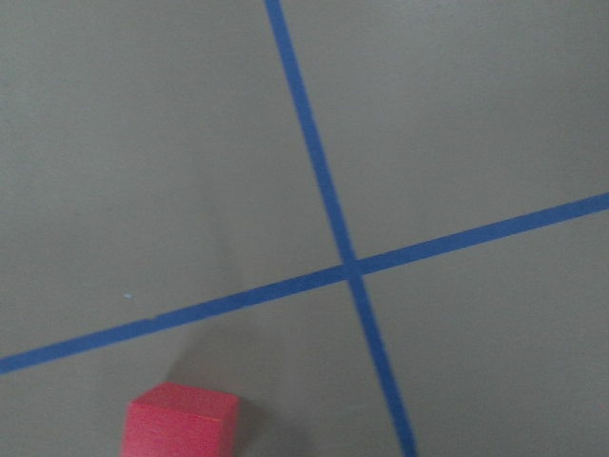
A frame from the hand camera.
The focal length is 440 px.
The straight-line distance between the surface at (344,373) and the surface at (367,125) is 16 centimeters.
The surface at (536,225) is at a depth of 28 centimeters.
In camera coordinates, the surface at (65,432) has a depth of 29 centimeters.
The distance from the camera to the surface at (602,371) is 27 centimeters.
